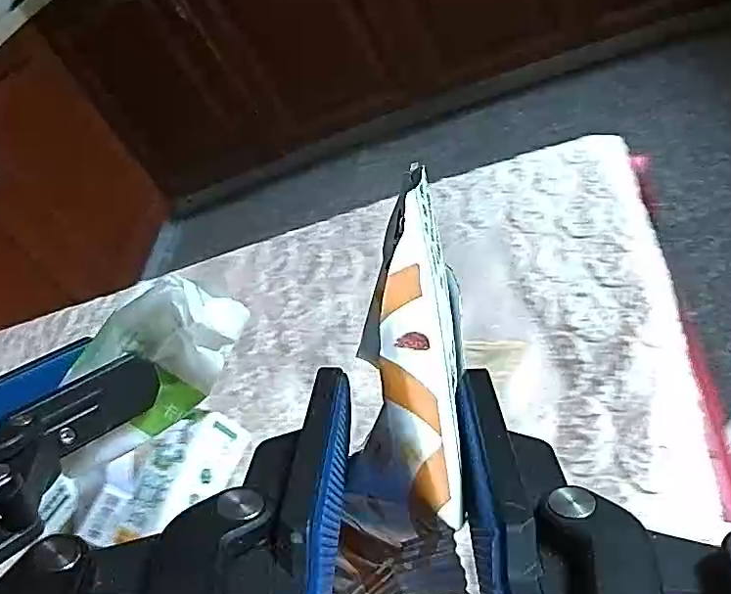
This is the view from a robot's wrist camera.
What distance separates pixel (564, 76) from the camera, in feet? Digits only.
4.3

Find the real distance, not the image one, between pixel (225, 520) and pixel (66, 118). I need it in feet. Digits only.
4.8

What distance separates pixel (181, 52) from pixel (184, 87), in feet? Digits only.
0.3

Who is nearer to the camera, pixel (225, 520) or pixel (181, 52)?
pixel (225, 520)

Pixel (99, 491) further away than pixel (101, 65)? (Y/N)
N.

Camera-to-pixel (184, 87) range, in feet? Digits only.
4.4

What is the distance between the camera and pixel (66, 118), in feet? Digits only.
4.2

